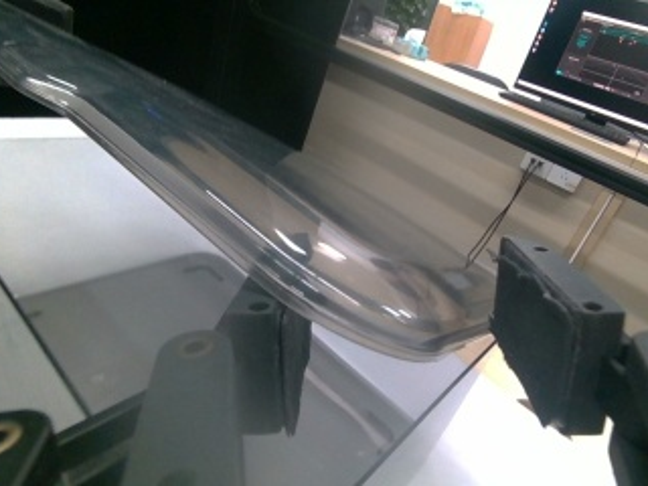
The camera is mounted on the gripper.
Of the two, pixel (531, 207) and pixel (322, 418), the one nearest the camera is pixel (322, 418).
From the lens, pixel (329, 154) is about 1.74 m away.
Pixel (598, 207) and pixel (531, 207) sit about 0.18 m from each other.
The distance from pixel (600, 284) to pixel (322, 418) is 1.28 m.
